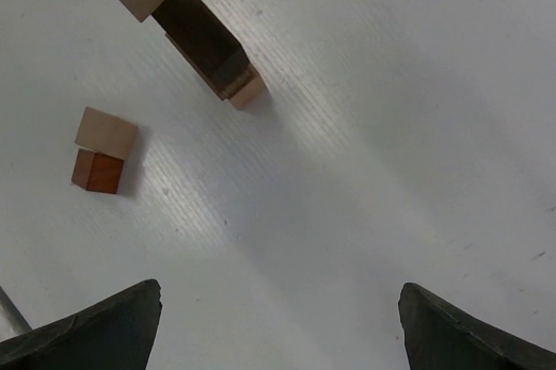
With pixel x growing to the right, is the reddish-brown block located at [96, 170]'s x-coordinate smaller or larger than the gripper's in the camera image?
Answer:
Smaller
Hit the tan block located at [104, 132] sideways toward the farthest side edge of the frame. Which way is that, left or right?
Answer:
Right
